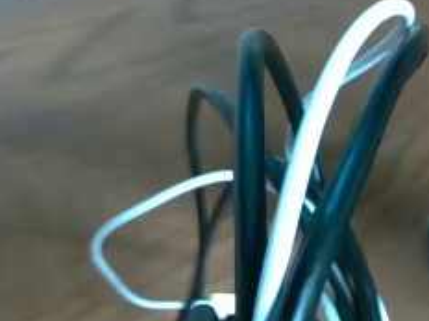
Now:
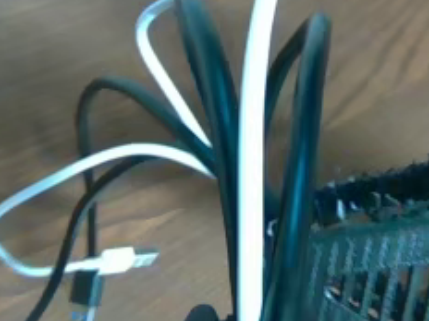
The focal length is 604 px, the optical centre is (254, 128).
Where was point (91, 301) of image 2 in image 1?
out of view
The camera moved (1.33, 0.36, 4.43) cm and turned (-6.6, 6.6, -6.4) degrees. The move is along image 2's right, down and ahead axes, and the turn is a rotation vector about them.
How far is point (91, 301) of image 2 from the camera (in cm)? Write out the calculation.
Same point in image 1: out of view, so can't triangulate
Depth ~ 34.4 cm
